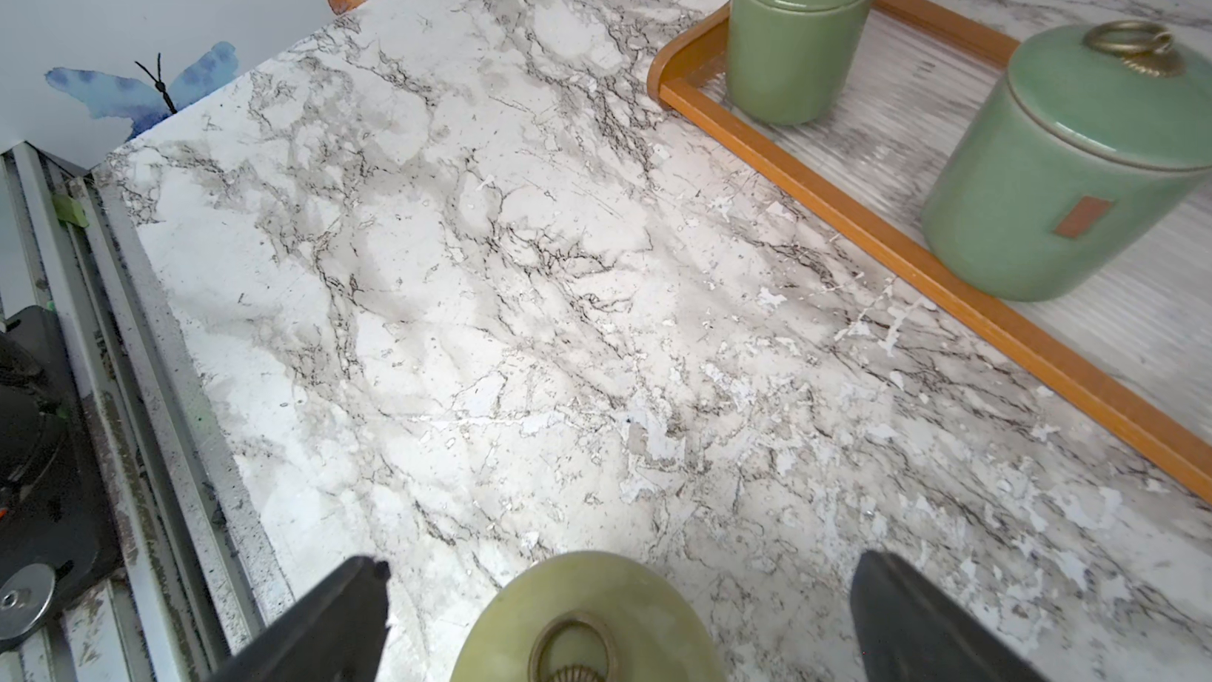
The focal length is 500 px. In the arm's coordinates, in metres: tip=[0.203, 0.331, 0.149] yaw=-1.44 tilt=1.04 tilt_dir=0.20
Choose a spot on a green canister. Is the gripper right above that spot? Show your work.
Green canister: at (1110, 123)
Where the gripper would land: (629, 604)
Error right in the picture ≈ 0.174 m
Error up in the picture ≈ 0.139 m
Picture right, in the arm's axes = (cos(yaw), sin(yaw)) = (cos(-1.44), sin(-1.44)) = (0.130, -0.991)
Picture up, in the arm's axes = (-sin(yaw), cos(yaw)) = (0.991, 0.130)
Move = error right · picture right + error up · picture up = 0.174 · (0.130, -0.991) + 0.139 · (0.991, 0.130) = (0.160, -0.154) m
Goal = tip + move = (0.203, 0.331) + (0.160, -0.154) = (0.363, 0.177) m
Distance to move = √(0.160² + (-0.154)²) = 0.222 m
Lined up (within 0.02 m)? 0.222 ≥ 0.02, so no
